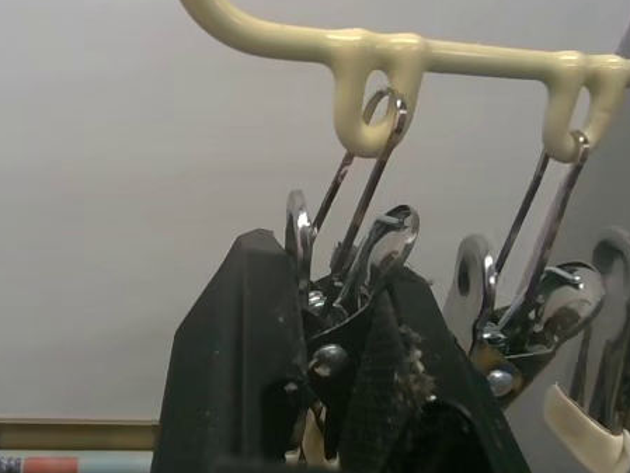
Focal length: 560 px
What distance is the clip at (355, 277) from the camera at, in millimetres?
88mm
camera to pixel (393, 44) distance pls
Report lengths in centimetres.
11.0cm
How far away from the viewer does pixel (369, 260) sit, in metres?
0.091m
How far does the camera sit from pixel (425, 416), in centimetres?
6.8cm
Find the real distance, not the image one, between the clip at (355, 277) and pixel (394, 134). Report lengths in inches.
1.5in
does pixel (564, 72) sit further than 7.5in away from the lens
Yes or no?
no
